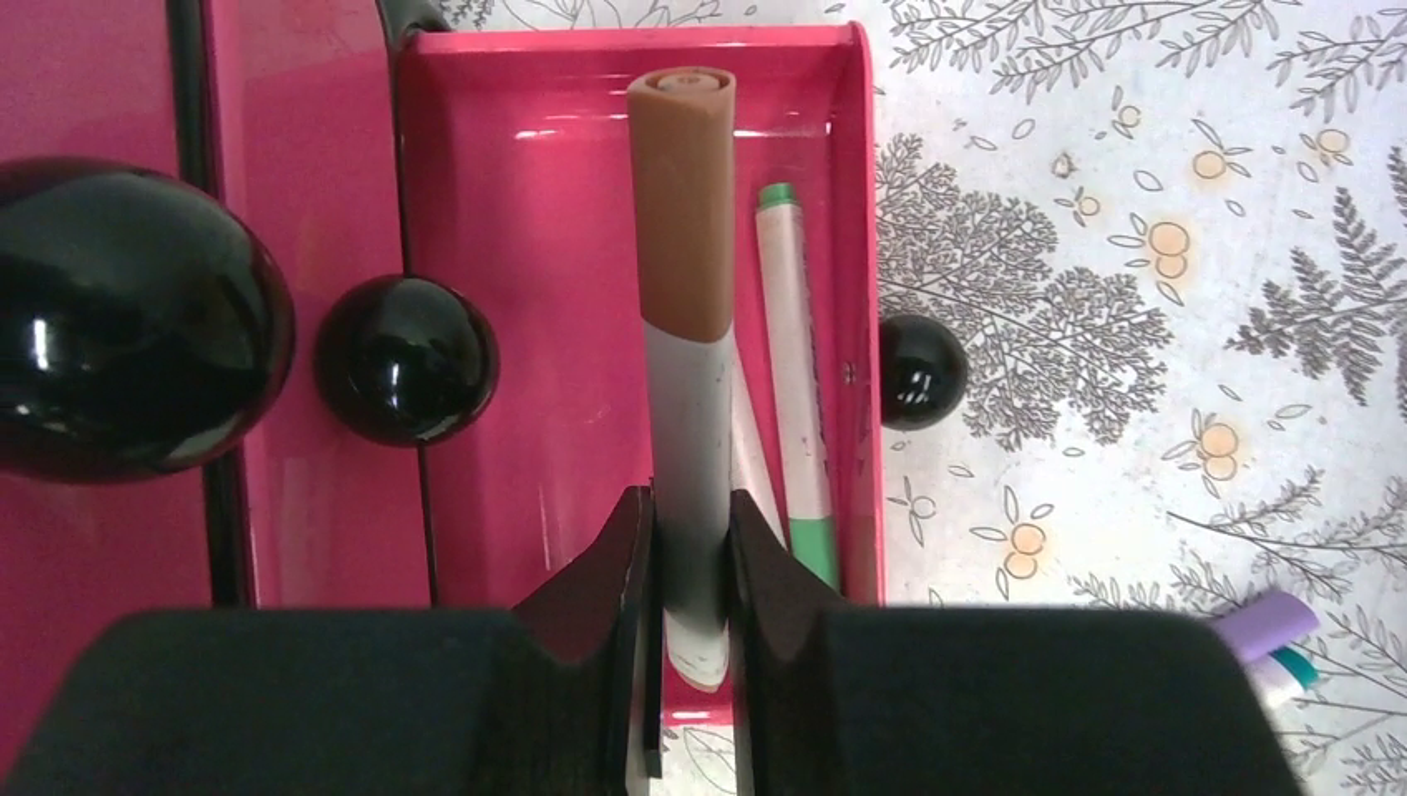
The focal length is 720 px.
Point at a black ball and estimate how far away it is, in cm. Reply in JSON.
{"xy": [143, 294], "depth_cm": 6.1}
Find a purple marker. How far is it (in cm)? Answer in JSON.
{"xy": [1276, 621], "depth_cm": 19.4}
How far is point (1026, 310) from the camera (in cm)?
20.8
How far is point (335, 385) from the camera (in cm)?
11.8
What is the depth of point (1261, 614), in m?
0.197
